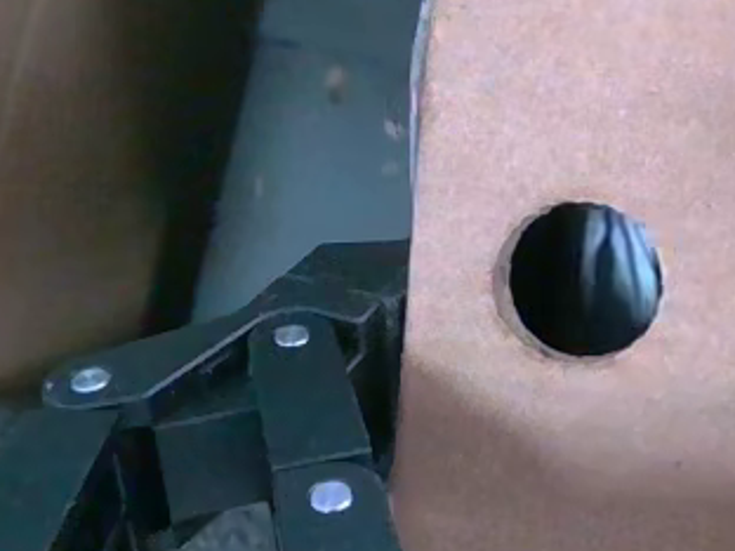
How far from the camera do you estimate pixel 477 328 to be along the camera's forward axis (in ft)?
0.405

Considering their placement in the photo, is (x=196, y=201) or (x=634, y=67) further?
(x=196, y=201)

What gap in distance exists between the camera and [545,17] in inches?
4.57

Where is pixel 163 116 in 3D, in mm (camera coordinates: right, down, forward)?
(-94, -75, 495)

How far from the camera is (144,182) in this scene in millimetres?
493

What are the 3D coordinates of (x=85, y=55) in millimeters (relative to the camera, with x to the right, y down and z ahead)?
(-110, -88, 423)

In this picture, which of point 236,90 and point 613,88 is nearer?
point 613,88

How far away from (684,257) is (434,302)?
0.030 metres

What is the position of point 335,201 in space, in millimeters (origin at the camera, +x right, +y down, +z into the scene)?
(-13, -34, 474)

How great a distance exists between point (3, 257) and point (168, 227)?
0.422ft

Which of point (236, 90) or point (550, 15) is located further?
point (236, 90)

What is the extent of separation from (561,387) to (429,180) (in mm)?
29

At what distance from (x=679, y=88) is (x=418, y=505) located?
0.194 feet

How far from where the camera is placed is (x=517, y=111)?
0.388 ft

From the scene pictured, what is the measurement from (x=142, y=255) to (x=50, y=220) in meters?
0.085

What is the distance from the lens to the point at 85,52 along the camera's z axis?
42.2 cm

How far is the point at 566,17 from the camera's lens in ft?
0.379

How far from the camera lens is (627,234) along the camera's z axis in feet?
0.388

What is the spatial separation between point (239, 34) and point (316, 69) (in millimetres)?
41

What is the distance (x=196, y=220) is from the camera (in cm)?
52.7

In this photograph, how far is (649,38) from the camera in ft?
0.373
